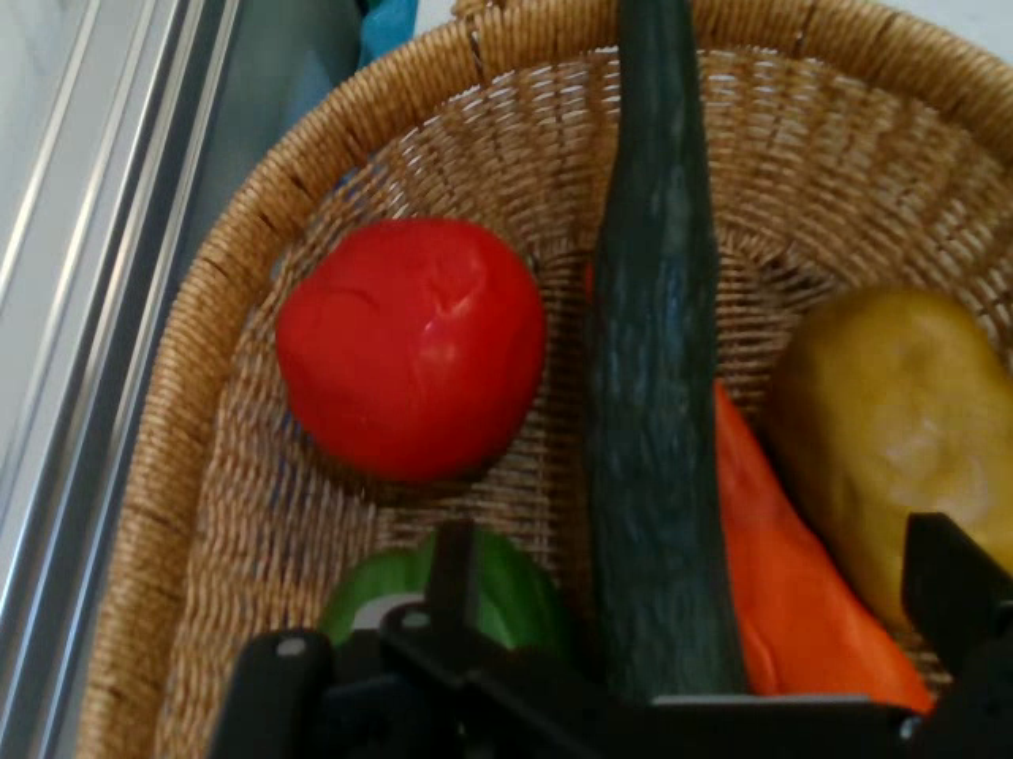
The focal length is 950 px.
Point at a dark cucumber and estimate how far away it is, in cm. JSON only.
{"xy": [670, 633], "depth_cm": 22.6}
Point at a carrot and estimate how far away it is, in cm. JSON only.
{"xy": [811, 636], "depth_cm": 23.5}
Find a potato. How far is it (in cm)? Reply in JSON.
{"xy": [888, 415], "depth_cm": 23.4}
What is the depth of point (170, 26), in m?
0.450
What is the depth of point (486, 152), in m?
0.317
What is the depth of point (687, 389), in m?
0.236
